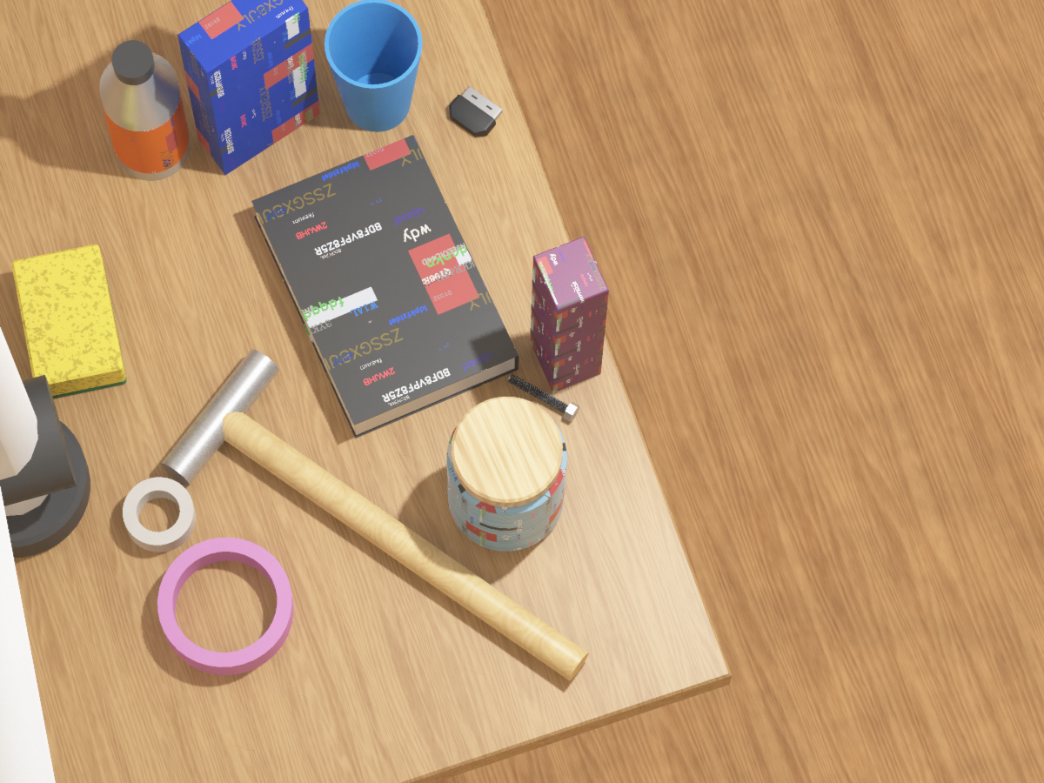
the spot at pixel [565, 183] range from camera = 3.61 m
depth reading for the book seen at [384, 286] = 2.59 m
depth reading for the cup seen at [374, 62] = 2.66 m
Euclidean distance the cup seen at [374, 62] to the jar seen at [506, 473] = 0.39 m
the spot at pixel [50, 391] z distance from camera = 2.49 m
